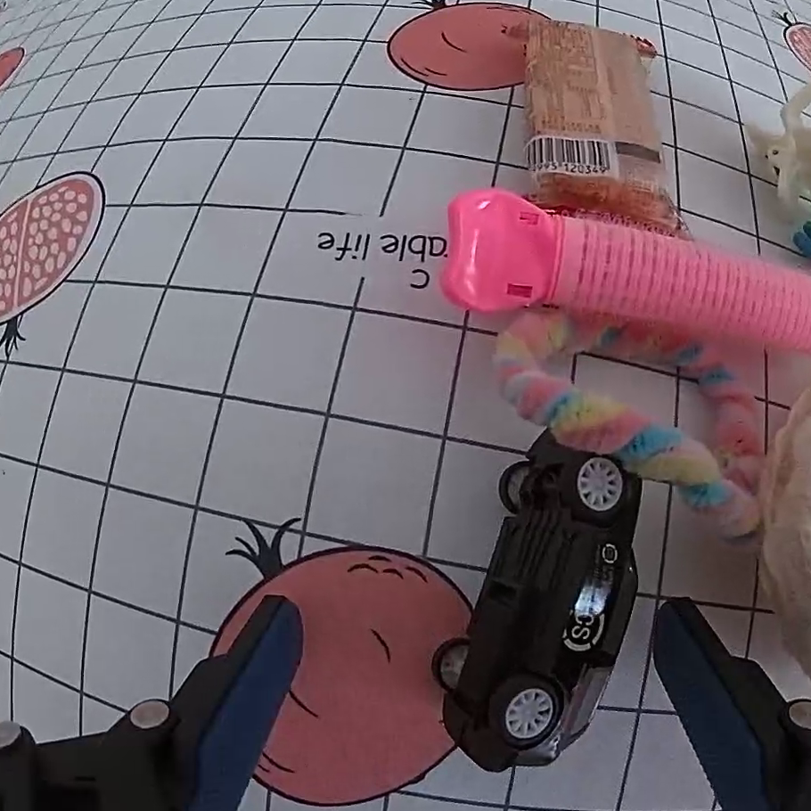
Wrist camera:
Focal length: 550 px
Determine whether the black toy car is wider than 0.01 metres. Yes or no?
Yes.
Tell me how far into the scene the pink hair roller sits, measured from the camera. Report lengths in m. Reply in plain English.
The camera depth at the pink hair roller is 0.114 metres.
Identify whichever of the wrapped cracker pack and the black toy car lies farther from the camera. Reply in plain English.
Measured from the camera, the farther of the wrapped cracker pack and the black toy car is the wrapped cracker pack.
